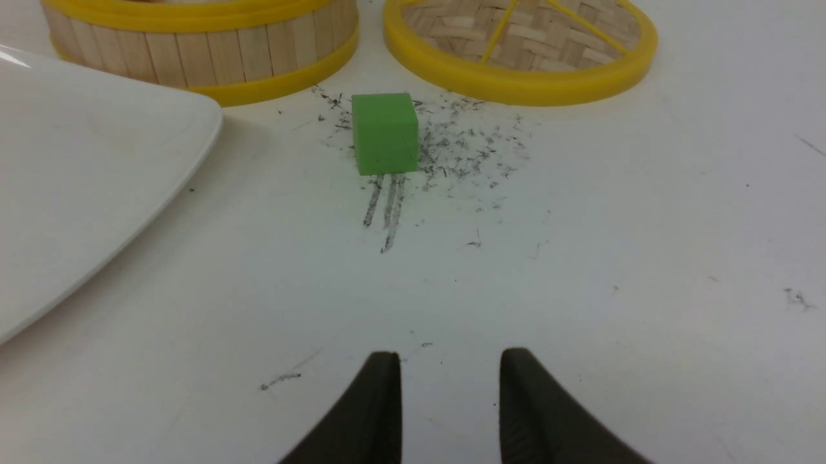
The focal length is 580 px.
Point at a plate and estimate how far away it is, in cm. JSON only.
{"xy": [107, 136], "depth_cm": 35.2}
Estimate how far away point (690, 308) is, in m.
0.280
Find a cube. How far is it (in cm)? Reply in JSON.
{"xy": [385, 121], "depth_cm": 32.5}
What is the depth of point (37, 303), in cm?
25.0
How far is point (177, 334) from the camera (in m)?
0.255
